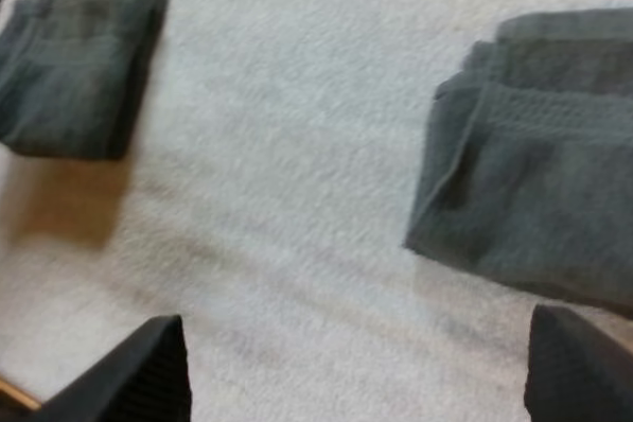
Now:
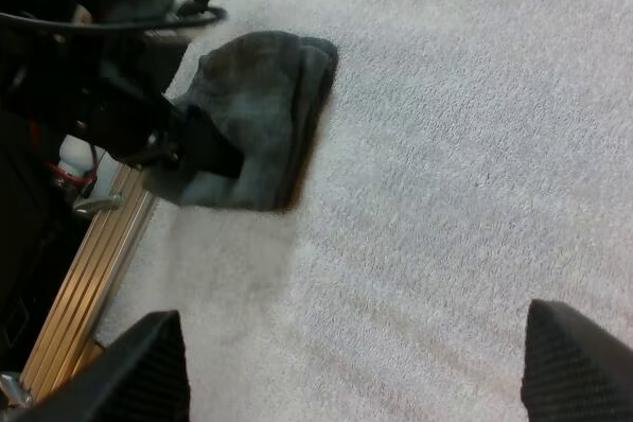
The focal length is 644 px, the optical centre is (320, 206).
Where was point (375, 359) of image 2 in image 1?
[226, 308]
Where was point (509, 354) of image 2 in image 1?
[353, 284]
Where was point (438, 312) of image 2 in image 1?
[285, 252]
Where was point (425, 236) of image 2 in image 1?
[269, 178]
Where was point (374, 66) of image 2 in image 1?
[207, 5]
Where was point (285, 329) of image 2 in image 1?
[132, 289]
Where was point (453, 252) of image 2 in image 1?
[297, 191]
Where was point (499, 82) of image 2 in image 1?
[332, 14]
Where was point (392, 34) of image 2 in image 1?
out of view
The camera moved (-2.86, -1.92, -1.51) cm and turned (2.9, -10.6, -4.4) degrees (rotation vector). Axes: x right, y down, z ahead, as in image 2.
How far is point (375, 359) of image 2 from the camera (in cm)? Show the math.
Match in image 1: (226, 308)
Lens distortion: small
Corrected for the turn = (226, 308) rotated by (-2.9, 10.6, 4.4) degrees = (337, 338)
Disparity in x = 337 - 375 = -38 px
Pixels from centre = 337 - 320 = 17 px
Depth = (focal length × move right - pixels from centre × move ahead) / disparity = (644 × (-2.86) - 17 × (-1.51)) / (-38) = (-1841.84 - (-25.67)) / (-38) = -1816.17 / (-38) = 47.8 cm
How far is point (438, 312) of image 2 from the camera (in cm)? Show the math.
Match in image 1: (285, 252)
Lens distortion: small
Corrected for the turn = (285, 252) rotated by (-2.9, 10.6, 4.4) degrees = (400, 287)
Disparity in x = 400 - 438 = -38 px
Pixels from centre = 400 - 320 = 80 px
Depth = (focal length × move right - pixels from centre × move ahead) / disparity = (644 × (-2.86) - 80 × (-1.51)) / (-38) = (-1841.84 - (-120.8)) / (-38) = -1721.04 / (-38) = 45.3 cm
